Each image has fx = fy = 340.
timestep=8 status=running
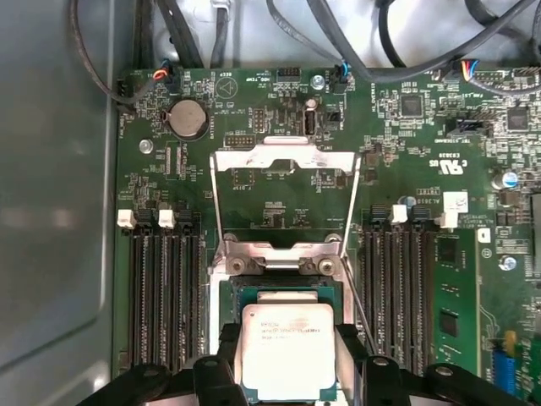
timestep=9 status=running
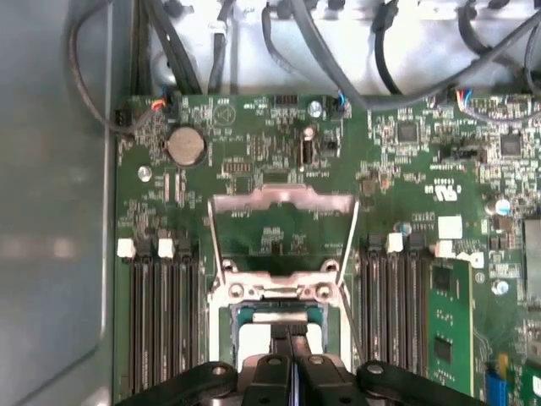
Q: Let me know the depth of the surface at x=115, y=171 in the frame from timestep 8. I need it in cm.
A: Looks like 18.4 cm.
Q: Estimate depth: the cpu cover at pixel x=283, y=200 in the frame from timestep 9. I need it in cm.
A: 18.3 cm.
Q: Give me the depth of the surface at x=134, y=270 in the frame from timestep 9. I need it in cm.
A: I'd say 17.9 cm.
